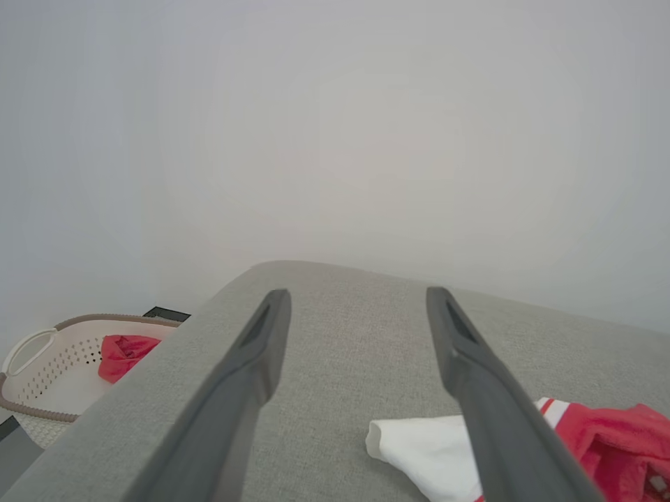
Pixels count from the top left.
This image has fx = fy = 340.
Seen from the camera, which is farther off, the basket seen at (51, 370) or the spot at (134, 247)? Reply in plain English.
In terms of distance to the camera, between the basket seen at (51, 370) and the spot at (134, 247) the larger belongs to the spot at (134, 247).
